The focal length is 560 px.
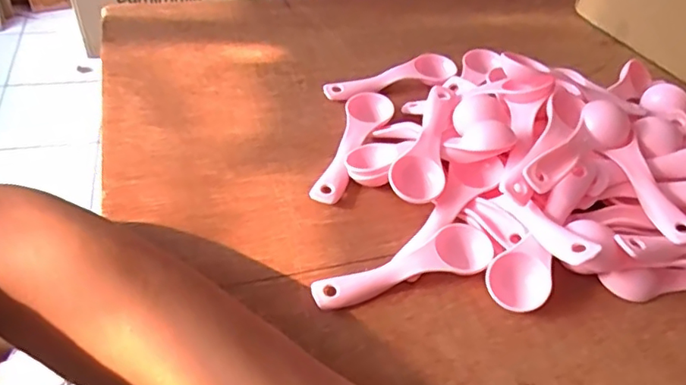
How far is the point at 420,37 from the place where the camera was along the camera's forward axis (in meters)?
0.55

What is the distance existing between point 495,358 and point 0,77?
2.45 meters

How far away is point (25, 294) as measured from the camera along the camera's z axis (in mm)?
262

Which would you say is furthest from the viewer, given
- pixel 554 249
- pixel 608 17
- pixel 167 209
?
pixel 608 17

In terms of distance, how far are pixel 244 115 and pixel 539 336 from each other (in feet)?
0.89

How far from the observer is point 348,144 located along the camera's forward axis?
0.42 m

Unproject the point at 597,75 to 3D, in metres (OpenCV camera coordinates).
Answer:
(0.242, -0.111, 0.535)

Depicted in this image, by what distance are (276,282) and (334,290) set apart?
0.04 m

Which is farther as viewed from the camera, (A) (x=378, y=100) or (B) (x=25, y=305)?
(A) (x=378, y=100)

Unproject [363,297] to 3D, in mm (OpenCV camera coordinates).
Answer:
(13, 63, 338)

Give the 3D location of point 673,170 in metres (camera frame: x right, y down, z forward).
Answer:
(0.228, -0.015, 0.389)

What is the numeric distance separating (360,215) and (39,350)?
0.20 metres

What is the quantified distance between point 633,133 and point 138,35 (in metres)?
0.43

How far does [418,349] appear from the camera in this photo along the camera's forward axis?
0.32 m

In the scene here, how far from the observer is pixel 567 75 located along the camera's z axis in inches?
17.55

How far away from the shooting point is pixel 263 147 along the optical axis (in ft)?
1.40

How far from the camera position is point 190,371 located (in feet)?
0.85

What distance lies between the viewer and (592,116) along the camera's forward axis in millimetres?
397

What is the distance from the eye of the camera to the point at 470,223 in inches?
14.58

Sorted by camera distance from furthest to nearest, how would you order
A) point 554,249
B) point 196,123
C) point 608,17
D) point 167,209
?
1. point 608,17
2. point 196,123
3. point 167,209
4. point 554,249

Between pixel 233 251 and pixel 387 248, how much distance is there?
100 mm

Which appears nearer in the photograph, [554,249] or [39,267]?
[39,267]

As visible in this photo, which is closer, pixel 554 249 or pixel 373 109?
pixel 554 249
